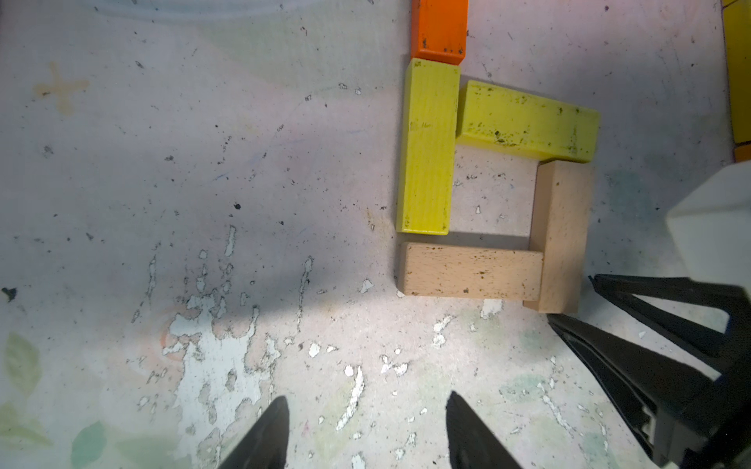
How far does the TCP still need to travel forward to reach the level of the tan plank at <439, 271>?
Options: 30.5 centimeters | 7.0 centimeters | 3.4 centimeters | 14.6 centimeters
7.0 centimeters

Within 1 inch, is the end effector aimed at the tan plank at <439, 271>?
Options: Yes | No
No

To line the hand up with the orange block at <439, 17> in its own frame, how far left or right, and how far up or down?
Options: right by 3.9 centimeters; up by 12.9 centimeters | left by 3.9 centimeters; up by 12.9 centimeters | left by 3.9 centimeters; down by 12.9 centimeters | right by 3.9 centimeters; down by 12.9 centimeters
right by 3.9 centimeters; up by 12.9 centimeters

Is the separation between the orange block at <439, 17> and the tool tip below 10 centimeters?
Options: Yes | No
No

